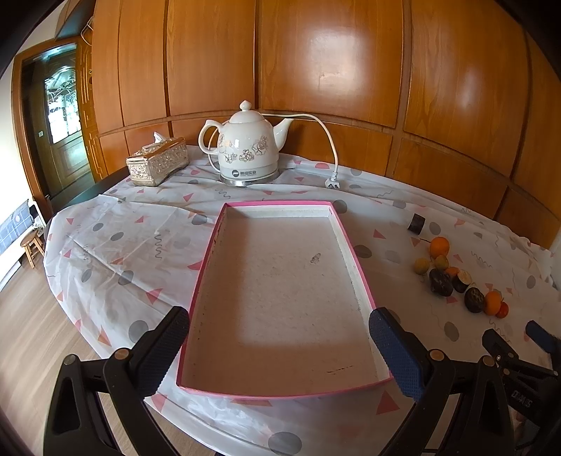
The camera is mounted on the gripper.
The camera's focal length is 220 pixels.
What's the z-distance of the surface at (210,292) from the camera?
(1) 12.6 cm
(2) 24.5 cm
2

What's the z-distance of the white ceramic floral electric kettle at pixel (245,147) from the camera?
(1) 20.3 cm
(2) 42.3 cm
2

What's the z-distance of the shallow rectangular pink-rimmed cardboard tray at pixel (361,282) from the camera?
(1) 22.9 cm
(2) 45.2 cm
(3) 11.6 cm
1

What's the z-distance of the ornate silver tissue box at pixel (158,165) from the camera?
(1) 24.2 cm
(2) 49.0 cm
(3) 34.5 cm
2

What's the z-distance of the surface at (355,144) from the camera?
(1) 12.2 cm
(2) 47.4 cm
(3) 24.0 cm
2

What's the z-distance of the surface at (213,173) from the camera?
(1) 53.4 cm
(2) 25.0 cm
1

